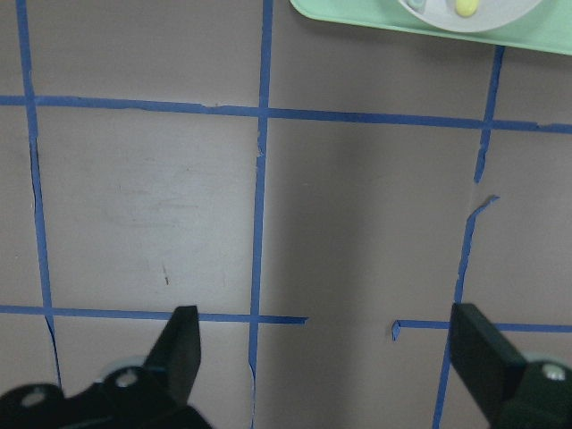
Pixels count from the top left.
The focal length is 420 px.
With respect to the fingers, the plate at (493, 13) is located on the right.
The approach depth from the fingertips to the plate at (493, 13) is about 12 in.
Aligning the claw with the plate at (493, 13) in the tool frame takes 7 in to the right and 7 in up.
